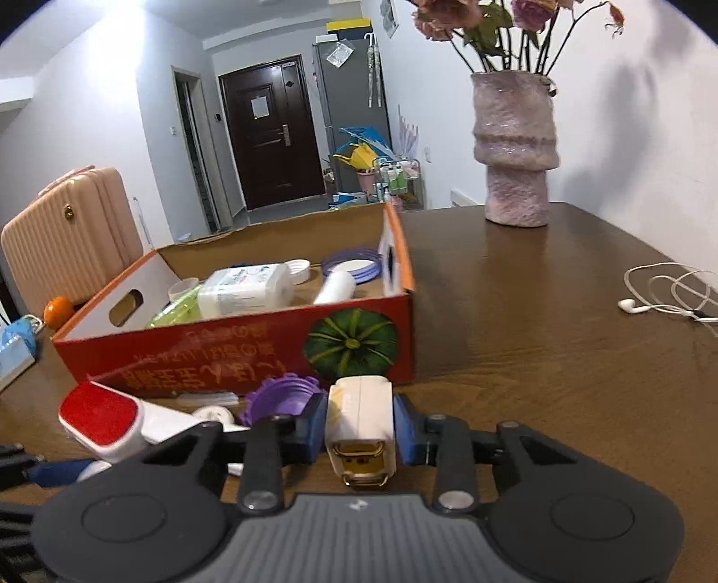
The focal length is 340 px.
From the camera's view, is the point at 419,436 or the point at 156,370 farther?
the point at 156,370

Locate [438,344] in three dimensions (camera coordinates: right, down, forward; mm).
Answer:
(62, 18, 259)

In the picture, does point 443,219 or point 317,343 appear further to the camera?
point 443,219

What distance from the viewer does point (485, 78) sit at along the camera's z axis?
0.350 metres

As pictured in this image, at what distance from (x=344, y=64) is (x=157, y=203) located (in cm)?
199.3

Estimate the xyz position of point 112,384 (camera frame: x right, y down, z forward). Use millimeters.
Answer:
(-221, 56, 235)

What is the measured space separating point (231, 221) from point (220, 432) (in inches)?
171.85

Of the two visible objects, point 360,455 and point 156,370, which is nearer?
point 360,455

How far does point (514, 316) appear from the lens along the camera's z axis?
273mm

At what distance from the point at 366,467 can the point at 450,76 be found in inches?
56.37

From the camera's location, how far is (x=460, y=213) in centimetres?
54.7

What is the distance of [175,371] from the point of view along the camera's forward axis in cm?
22.0

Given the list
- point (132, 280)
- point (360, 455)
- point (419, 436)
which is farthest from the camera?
point (132, 280)

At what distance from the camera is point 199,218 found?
310.1cm

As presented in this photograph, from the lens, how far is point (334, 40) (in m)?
2.113

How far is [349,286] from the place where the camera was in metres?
0.309

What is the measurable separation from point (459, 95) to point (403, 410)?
1332 mm

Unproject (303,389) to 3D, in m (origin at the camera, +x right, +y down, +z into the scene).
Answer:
(-0.036, 0.043, 0.209)

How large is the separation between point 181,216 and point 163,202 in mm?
369

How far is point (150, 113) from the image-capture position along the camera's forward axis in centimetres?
201.6

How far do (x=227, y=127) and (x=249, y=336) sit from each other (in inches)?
194.13

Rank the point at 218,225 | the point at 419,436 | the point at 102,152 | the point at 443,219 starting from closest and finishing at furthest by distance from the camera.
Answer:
the point at 419,436, the point at 443,219, the point at 102,152, the point at 218,225

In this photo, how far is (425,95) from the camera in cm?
143.1
